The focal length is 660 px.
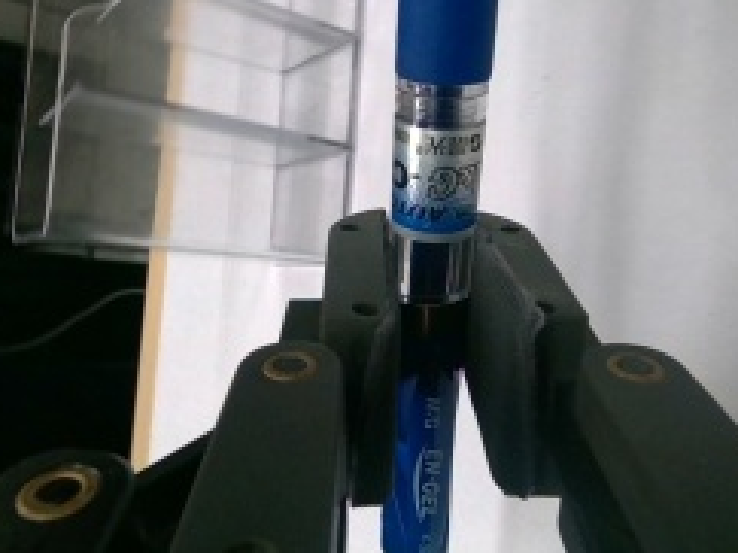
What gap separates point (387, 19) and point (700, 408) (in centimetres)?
20.2

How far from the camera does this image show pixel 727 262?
0.13 m

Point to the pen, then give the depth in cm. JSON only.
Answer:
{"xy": [444, 80], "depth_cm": 7.2}

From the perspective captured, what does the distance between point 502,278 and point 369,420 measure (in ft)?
0.09

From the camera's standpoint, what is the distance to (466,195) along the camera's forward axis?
8.1 centimetres

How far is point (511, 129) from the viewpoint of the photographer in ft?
0.60

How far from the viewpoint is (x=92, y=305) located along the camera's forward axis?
1.49 meters

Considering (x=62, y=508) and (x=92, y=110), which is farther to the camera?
(x=92, y=110)

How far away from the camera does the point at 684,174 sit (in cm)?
14.0

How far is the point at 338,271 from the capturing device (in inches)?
3.42

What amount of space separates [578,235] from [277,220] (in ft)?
0.35

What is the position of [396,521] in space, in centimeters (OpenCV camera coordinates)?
(0.4, 3.9, 10.5)

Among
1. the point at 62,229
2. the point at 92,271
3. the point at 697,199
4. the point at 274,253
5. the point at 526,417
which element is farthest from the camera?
the point at 92,271

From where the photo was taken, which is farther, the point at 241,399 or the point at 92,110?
the point at 92,110

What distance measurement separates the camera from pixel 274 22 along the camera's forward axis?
0.22 m

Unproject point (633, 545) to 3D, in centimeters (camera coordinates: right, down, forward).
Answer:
(2.1, 2.2, 5.3)

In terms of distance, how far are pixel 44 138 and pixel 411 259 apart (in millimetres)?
187

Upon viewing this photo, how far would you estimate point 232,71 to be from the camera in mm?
212
